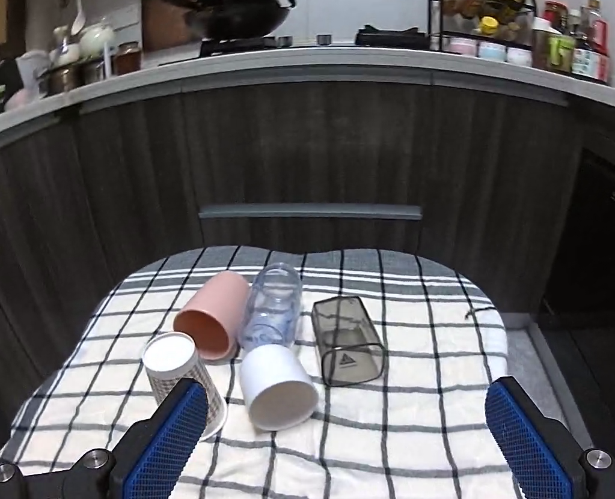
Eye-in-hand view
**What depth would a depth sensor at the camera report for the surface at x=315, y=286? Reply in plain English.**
Judging by eye, the surface at x=315, y=286 is 54.1 cm from the camera.

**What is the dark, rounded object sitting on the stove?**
A wok

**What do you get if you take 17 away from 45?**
Taking 17 away from 45 leaves 28.

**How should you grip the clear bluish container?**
Gently, around its sides

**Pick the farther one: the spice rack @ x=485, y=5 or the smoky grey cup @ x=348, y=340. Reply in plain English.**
In this photo, of the spice rack @ x=485, y=5 and the smoky grey cup @ x=348, y=340, the more distant one is the spice rack.

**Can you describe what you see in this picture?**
Several cups and containers lie or stand on a checked cloth, with a kitchen counter and dark cabinets behind them.

